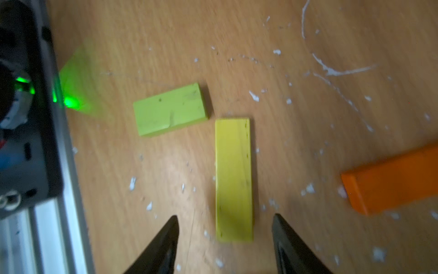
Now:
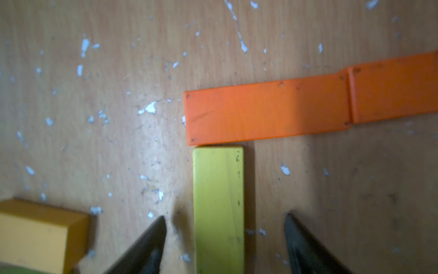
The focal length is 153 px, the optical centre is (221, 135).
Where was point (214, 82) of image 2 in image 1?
[359, 160]
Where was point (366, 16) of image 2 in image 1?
out of view
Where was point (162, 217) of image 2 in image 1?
on the gripper
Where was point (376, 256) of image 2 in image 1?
out of view
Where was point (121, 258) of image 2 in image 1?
on the gripper
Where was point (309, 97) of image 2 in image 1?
out of view
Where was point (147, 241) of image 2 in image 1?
on the gripper
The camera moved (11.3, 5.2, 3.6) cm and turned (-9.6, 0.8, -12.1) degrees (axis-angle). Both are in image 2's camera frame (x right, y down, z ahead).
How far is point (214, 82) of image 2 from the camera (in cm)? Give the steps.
In image 1: (359, 160)
Lens distortion: small
Corrected for the turn = (359, 160) rotated by (9.6, -0.8, 12.1) degrees = (346, 161)
Parallax in x = 346 - 214 = 132 px
Pixels from centre = 346 - 221 = 125 px
Depth = (focal length * move right - pixels from centre * move ahead) / parallax = (153 * 11.3 - 125 * 3.6) / 132 = (1728.9 - 450) / 132 = 1278.9 / 132 = 9.7 cm
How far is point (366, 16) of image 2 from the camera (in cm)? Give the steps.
In image 1: out of view, so can't triangulate
Estimated depth ≈ 8.9 cm
